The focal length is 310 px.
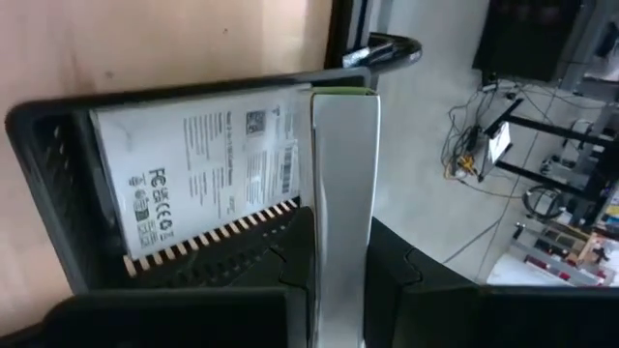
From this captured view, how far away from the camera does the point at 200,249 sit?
18.4cm

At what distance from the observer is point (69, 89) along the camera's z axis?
0.132 m

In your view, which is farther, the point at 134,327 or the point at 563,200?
the point at 563,200

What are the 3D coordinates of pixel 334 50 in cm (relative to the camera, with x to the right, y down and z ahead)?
(1.8, -8.2, 21.4)

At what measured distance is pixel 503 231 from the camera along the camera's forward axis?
452.0 centimetres

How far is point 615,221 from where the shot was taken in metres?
2.245

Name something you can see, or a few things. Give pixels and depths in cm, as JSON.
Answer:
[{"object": "white packet", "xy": [342, 184], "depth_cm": 7.4}, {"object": "black slatted tray", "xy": [58, 193], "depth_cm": 11.5}]

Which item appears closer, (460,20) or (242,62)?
(242,62)

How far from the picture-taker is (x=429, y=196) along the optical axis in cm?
256.0

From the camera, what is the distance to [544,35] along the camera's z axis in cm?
183.5

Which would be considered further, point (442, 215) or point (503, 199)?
point (503, 199)

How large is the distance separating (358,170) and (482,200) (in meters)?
3.921

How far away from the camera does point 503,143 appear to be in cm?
276.3

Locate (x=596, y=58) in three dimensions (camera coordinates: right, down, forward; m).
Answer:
(2.205, -0.866, 2.384)

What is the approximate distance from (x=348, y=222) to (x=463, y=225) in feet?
12.444

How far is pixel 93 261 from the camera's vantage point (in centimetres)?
13.6

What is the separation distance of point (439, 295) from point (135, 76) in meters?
0.154

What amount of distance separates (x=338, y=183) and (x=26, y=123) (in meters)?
0.101
